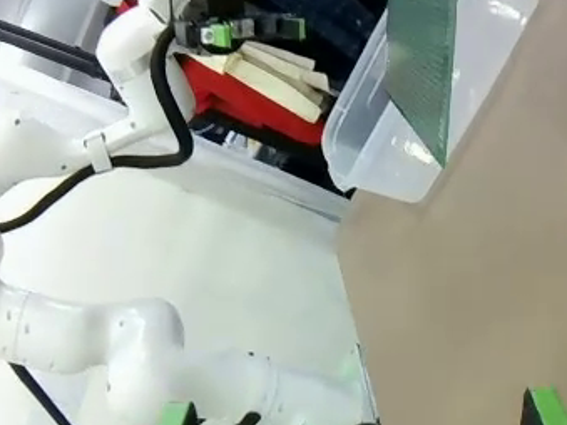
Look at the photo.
nearest to cam (pixel column 189, row 288|pixel column 5, row 298): pixel column 5, row 298
nearest to cam (pixel column 29, row 350|pixel column 273, row 323): pixel column 29, row 350
nearest to cam (pixel column 0, row 389|pixel column 328, row 419): pixel column 328, row 419
